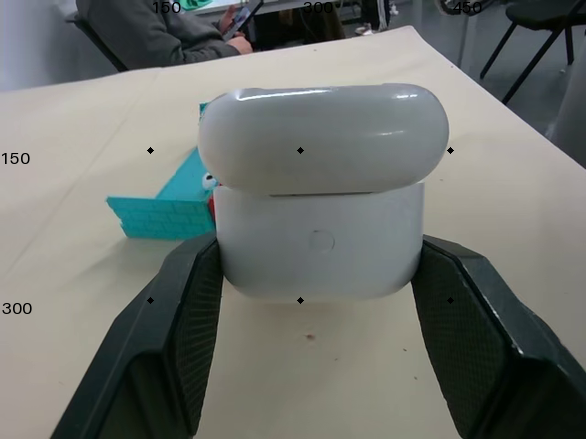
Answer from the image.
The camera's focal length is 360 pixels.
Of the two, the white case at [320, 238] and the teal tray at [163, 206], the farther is the teal tray.
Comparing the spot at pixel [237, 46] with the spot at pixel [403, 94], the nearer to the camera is the spot at pixel [403, 94].
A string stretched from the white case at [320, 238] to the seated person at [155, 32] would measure 0.929 meters.
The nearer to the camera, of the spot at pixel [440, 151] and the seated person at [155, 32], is the spot at pixel [440, 151].
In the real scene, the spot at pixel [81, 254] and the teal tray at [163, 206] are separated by 0.085 meters, point to point.
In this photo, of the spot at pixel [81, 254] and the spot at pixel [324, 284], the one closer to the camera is the spot at pixel [324, 284].
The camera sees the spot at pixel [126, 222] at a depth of 0.260 meters.
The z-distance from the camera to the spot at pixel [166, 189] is 0.292 meters.
